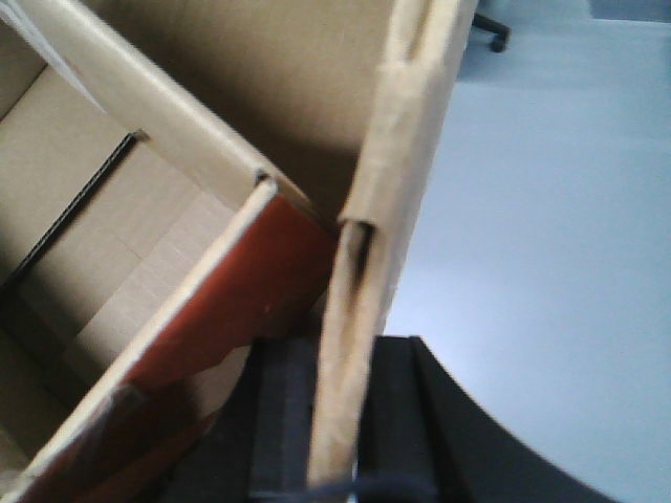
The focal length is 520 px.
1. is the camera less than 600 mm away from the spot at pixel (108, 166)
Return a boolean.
True
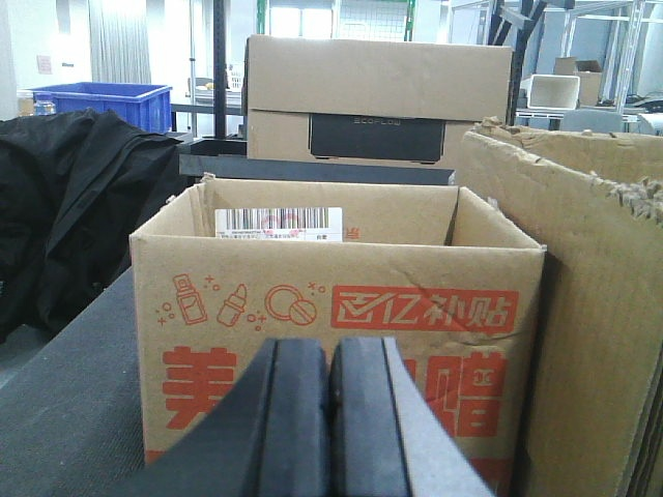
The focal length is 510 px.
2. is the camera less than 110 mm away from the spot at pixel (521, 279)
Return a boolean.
False
